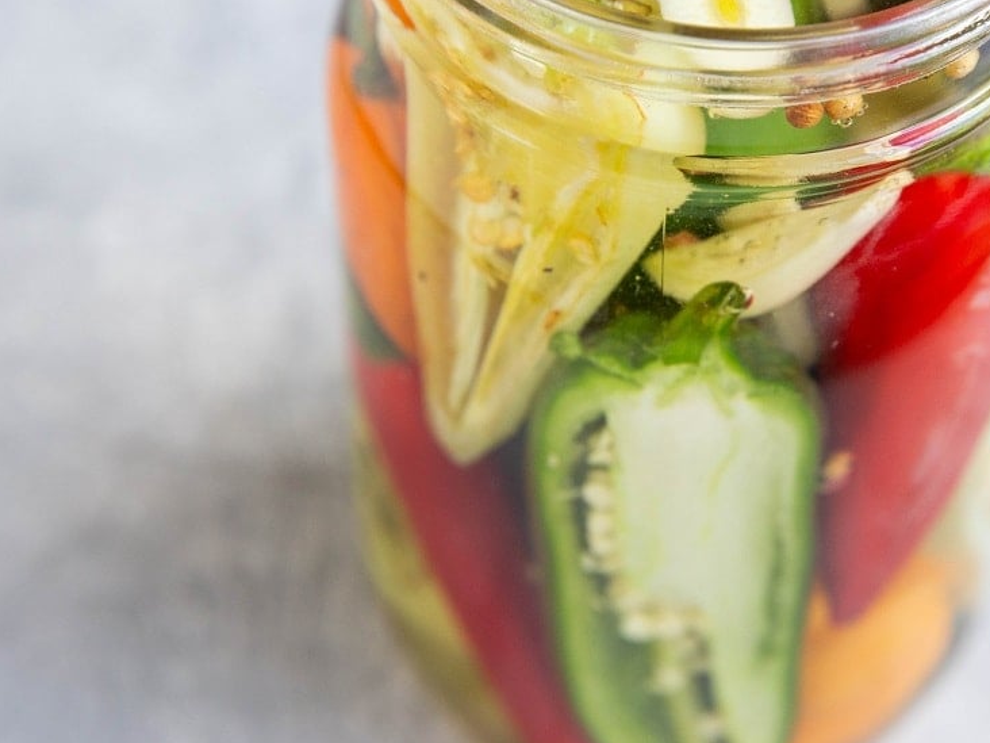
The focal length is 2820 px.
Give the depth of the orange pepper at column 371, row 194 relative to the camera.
34.2 cm
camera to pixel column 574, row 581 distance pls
34.7 cm
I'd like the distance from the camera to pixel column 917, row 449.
34.5 cm
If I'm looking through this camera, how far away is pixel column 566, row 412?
32.3 cm
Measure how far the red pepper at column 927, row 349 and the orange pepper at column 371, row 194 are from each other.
7.0 cm
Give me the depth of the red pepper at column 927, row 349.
33.2 cm
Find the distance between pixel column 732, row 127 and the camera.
30.4 cm
